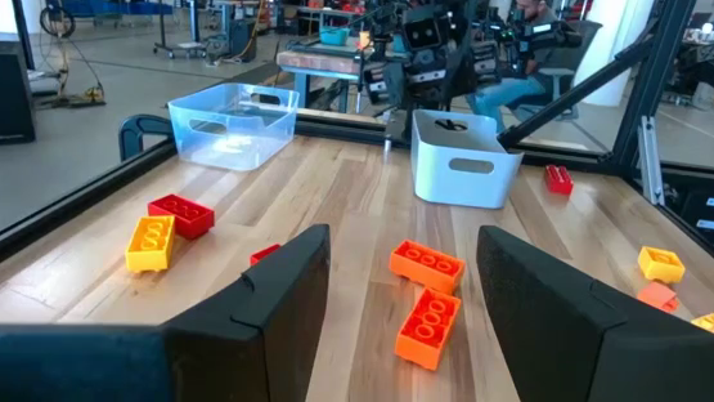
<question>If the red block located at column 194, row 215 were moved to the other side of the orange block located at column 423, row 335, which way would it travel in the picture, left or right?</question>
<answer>right</answer>
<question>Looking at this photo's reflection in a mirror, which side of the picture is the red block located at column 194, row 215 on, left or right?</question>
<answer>right</answer>
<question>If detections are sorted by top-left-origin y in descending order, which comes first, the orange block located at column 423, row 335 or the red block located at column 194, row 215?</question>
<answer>the orange block</answer>
